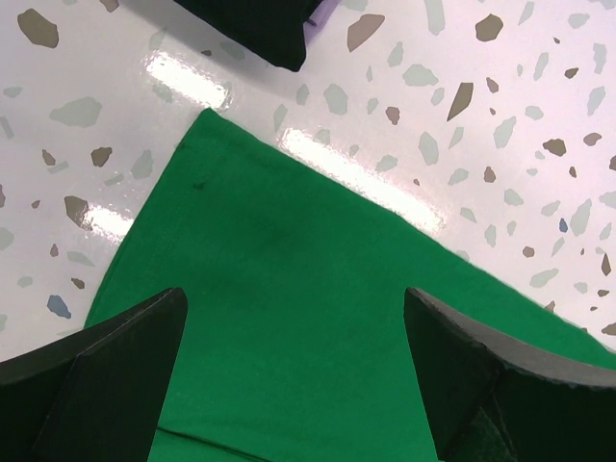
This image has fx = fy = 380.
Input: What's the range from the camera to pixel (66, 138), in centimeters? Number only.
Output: 19.4
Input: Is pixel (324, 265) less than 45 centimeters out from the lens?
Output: yes
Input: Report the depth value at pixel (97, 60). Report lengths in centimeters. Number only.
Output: 18.9
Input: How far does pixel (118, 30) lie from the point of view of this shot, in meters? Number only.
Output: 0.189
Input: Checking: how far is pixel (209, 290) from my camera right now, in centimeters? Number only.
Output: 22.3
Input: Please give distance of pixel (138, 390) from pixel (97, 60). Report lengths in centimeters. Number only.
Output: 16.8
